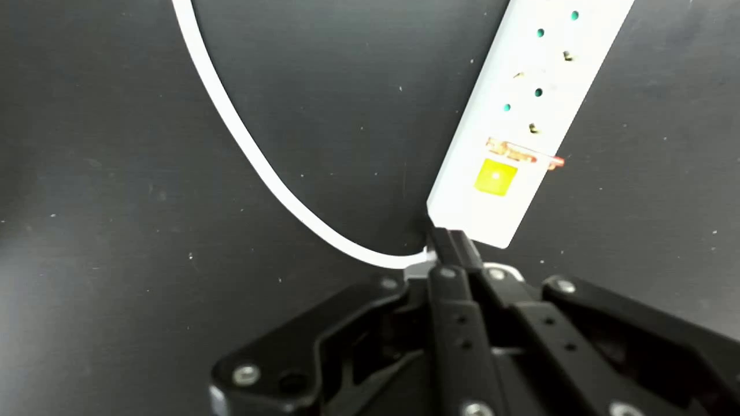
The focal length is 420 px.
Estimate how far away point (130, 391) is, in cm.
35.2
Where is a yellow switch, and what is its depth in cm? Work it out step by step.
Position in the image: (497, 174)
Opposite edges: (480, 171), (510, 184)
Size in pixels = sqrt((510 - 480)^2 + (184 - 171)^2) = 33 px
True size: about 2.0 cm
Distance from the camera = focal length * true size / size in pixels = 420 * 2.0 / 33 = 25.5 cm
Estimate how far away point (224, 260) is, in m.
0.31
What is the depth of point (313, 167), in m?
0.28
